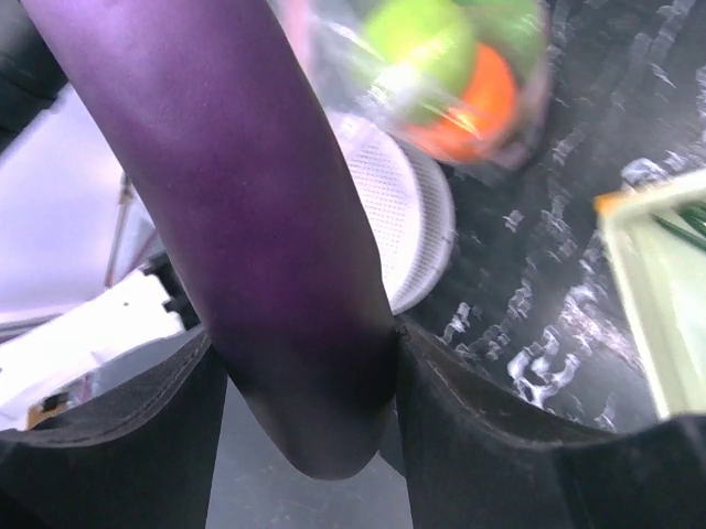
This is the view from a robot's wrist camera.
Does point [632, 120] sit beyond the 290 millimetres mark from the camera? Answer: Yes.
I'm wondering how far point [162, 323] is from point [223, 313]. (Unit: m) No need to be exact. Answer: 0.38 metres.
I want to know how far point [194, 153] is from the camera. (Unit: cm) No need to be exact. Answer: 8 centimetres.
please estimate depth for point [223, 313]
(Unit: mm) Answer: 104 millimetres.
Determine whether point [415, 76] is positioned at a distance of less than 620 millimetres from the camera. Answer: Yes.
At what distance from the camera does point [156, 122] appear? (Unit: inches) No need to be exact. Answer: 3 inches.
